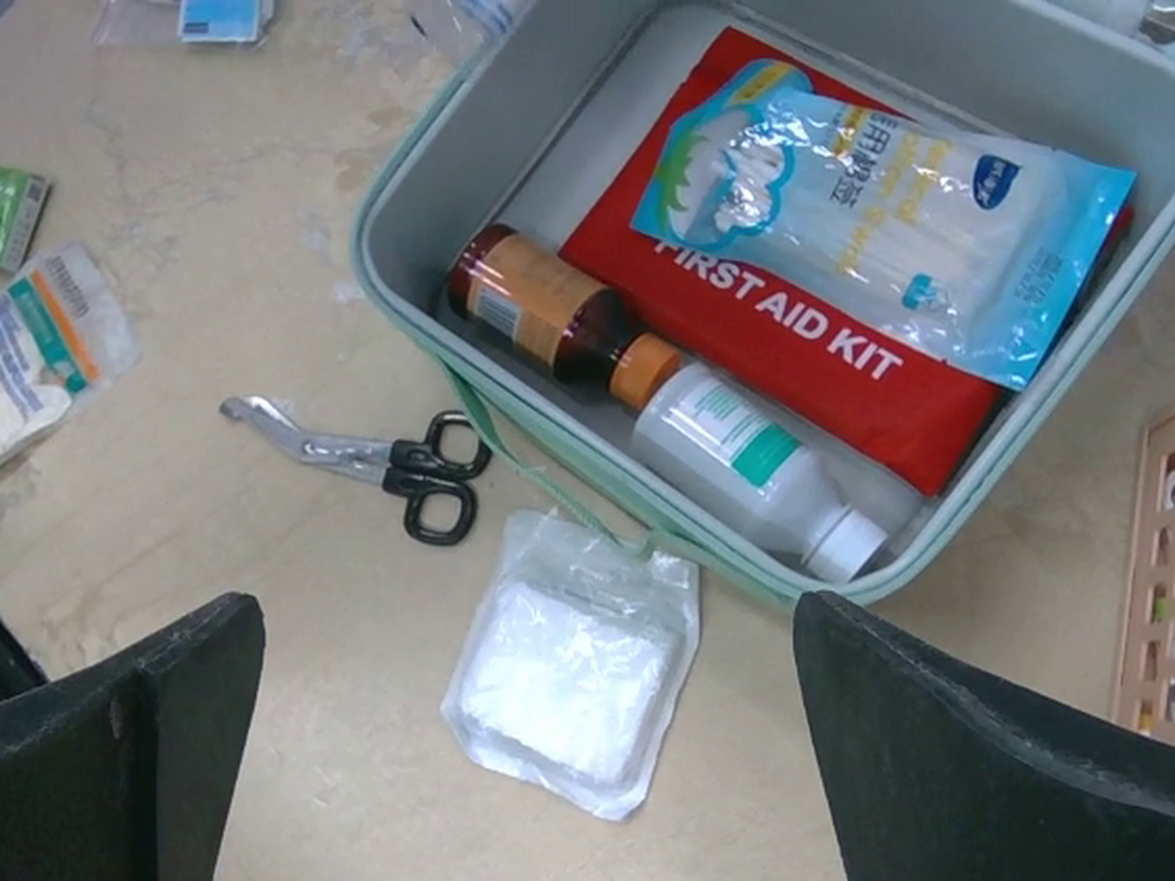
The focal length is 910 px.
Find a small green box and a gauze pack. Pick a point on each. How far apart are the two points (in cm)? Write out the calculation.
Small green box: pixel (1, 216), depth ≈ 49.9 cm
Gauze pack: pixel (572, 664), depth ≈ 37.8 cm
Difference across the image ≈ 38.7 cm
Depth difference = 49.9 - 37.8 = 12.1 cm
Total distance = sqrt(difference across the image^2 + depth difference^2) = sqrt(38.7^2 + 12.1^2) = 40.5 cm
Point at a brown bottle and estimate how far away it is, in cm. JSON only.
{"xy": [545, 303], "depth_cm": 36.9}
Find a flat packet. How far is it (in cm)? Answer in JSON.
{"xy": [21, 355], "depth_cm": 48.8}
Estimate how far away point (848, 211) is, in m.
0.358
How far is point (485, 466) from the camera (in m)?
0.418
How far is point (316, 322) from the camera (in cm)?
45.5
